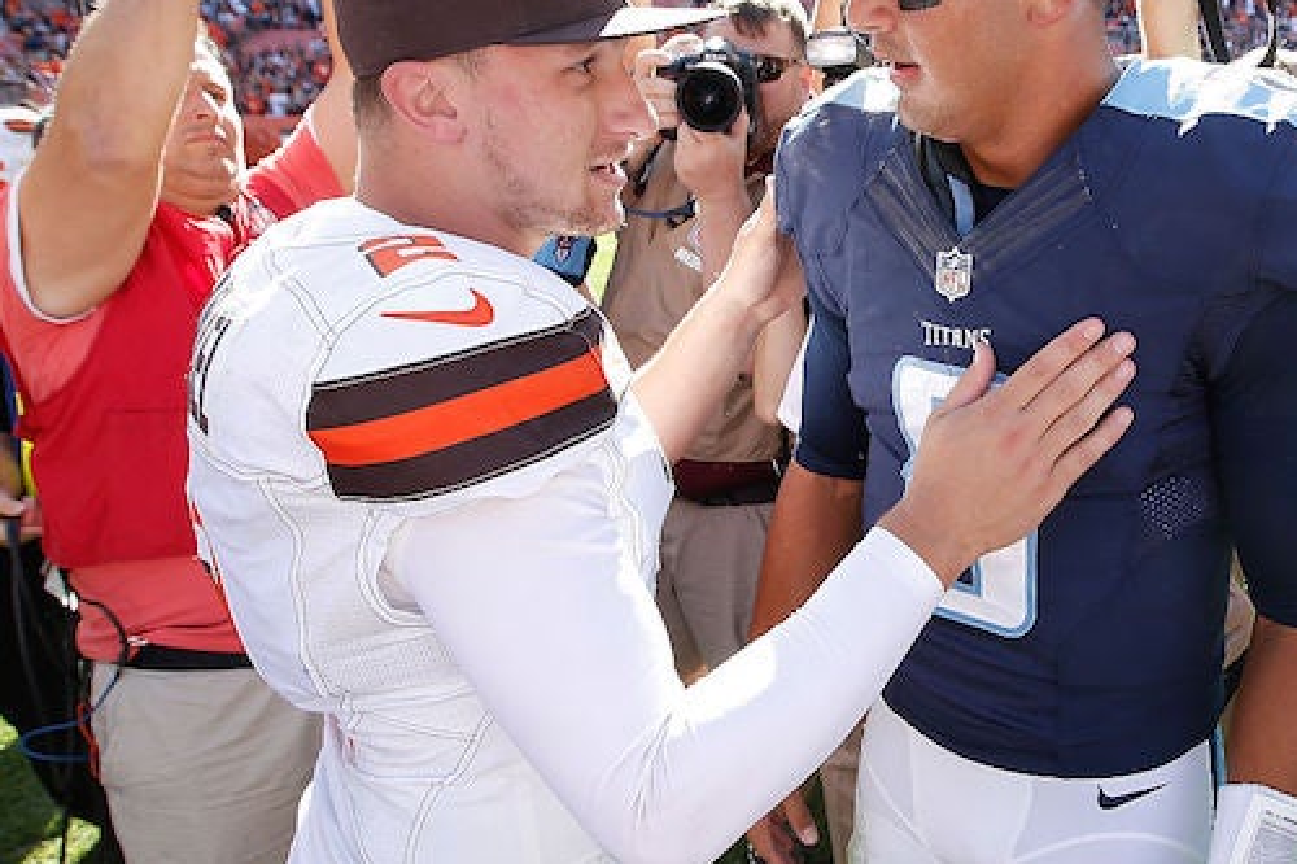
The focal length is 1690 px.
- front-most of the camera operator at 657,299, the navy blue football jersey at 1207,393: navy blue football jersey
